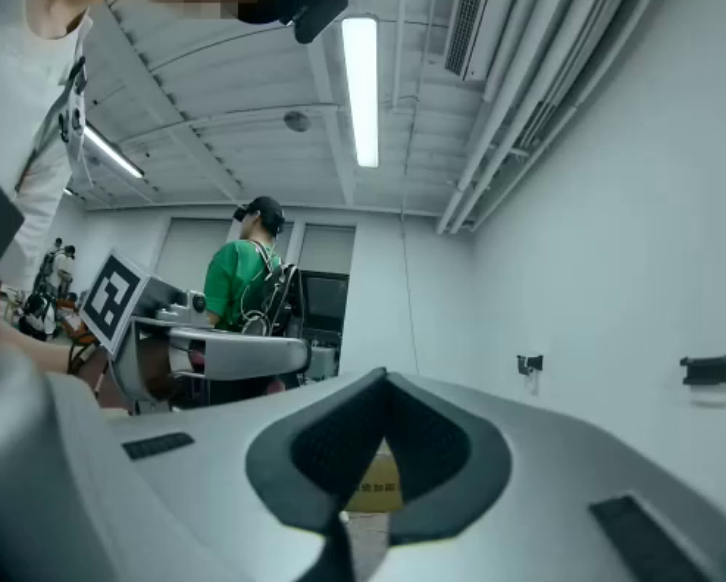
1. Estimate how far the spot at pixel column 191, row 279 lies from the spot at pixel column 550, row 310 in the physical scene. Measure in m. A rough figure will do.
4.01 m
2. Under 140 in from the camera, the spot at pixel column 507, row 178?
yep
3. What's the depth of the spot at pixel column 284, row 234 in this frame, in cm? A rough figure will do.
286 cm
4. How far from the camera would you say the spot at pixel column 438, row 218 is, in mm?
2570 mm
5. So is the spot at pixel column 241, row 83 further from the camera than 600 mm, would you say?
yep
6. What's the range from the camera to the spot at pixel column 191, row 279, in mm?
2818 mm
